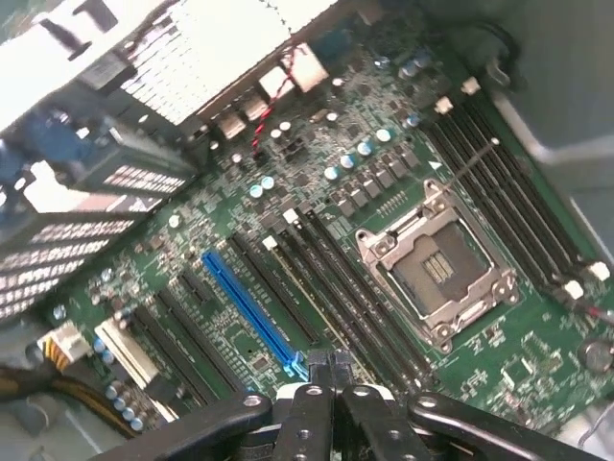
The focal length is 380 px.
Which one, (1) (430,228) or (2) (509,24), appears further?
(1) (430,228)

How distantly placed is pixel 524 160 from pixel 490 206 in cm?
3.8

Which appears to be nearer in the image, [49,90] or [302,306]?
[49,90]

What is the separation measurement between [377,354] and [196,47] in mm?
206

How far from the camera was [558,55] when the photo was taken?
0.184 metres

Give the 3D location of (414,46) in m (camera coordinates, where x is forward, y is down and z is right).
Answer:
(0.243, -0.122, 0.070)

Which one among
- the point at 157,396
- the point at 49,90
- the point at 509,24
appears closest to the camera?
the point at 49,90

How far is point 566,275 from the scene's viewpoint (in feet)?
0.796

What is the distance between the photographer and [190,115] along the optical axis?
208 mm

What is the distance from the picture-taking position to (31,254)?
16.9 centimetres

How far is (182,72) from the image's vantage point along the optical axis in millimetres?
164

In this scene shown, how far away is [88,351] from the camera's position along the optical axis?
25.1 centimetres

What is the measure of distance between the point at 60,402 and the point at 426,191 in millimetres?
264

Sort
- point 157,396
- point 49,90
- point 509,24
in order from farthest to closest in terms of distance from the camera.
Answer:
point 157,396 → point 509,24 → point 49,90

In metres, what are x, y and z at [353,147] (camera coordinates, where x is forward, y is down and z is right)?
(0.246, -0.057, 0.031)

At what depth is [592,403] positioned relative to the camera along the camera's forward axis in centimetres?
25.9

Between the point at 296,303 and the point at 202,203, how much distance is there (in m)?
0.091

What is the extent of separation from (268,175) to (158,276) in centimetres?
9.9

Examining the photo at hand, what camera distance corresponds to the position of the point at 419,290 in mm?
250

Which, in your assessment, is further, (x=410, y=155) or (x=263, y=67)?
(x=410, y=155)

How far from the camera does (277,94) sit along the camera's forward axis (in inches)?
7.84

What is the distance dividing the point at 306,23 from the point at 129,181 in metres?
0.126

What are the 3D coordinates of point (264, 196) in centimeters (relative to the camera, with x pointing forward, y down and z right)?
(24.8, -2.6, -2.7)
